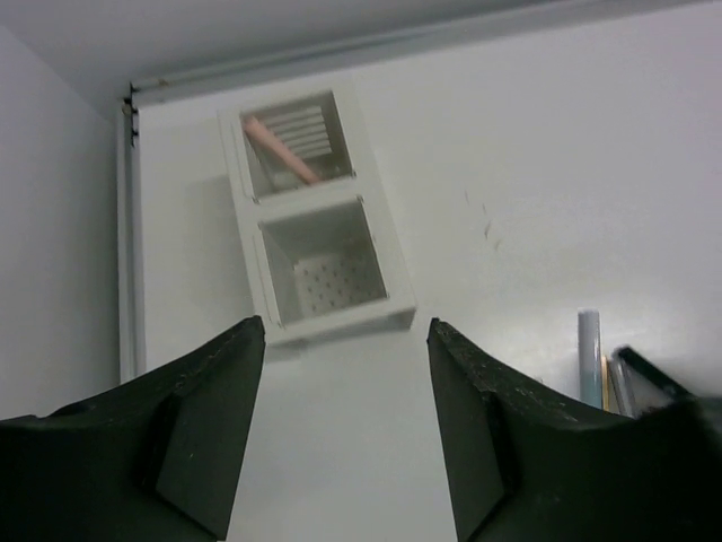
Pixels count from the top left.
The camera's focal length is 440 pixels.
**What is the depth value of point (353, 500), in centimetres? No need to be exact.**
38

**Distance, point (658, 221) to the pink stick at (283, 153), in centimetres? No need to be exact.**
36

**what's the real distance point (119, 193) to point (202, 140)
Use centimetres. No need to be exact.**
12

**point (119, 193) vs the pink stick at (283, 153), which is further away**
point (119, 193)

**Depth estimate for point (202, 140), please. Use centimetres. No need to be exact.**
49

**How far would I have to move to get from point (408, 417) to point (133, 365) in a straight line, in centimetres? No need to be exact.**
28

**Work out how far point (353, 500) is from point (663, 313). Use centimetres. No need to be exact.**
33

